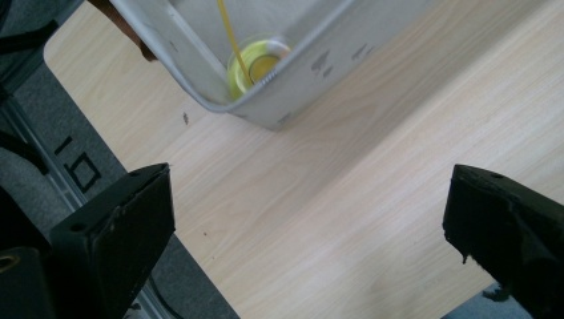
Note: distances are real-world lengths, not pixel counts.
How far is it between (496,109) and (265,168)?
27.1 centimetres

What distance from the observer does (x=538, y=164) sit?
0.313m

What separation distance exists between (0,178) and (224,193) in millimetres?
1343

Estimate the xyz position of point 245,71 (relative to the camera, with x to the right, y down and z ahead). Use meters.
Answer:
(-0.041, -0.099, 0.323)

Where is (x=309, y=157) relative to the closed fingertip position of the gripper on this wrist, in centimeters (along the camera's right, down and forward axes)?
(2.4, -1.0, 23.9)

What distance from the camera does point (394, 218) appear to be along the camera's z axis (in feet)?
1.115

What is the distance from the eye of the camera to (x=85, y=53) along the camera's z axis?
39.7 centimetres

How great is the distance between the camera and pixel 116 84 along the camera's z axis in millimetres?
391

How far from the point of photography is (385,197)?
34.1 centimetres

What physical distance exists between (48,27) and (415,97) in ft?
4.570

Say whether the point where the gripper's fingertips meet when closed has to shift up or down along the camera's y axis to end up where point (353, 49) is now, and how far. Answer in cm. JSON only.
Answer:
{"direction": "up", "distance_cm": 10.0}

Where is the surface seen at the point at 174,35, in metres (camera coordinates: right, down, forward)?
(-0.101, -0.117, 0.270)

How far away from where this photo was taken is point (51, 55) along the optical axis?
407mm

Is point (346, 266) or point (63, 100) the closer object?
point (346, 266)

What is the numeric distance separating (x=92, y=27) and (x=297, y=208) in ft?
1.220

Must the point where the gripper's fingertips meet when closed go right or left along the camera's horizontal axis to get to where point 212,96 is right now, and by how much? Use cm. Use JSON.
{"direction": "left", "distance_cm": 6.1}

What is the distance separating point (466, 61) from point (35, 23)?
1494mm

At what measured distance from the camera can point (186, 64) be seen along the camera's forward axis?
0.218 meters

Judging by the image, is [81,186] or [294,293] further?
[81,186]

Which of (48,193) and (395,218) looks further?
(48,193)

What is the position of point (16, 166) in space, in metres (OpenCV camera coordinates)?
(-1.081, 0.029, 1.166)

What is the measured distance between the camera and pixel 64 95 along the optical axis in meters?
1.122

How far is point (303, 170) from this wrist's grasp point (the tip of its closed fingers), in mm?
241

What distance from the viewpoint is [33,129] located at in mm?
1153

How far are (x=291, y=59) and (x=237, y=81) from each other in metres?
0.183
